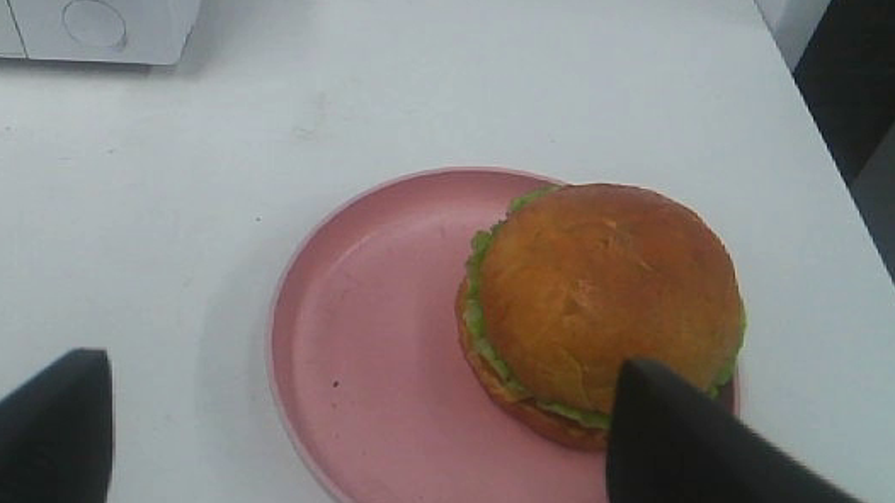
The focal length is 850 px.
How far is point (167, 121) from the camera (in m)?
0.508
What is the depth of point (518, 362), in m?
0.325
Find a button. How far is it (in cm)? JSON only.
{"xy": [92, 21], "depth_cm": 49.7}
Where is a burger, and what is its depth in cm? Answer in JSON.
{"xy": [596, 276], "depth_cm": 31.2}
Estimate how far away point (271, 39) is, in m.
0.563
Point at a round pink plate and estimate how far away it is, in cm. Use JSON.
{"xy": [392, 420], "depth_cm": 36.9}
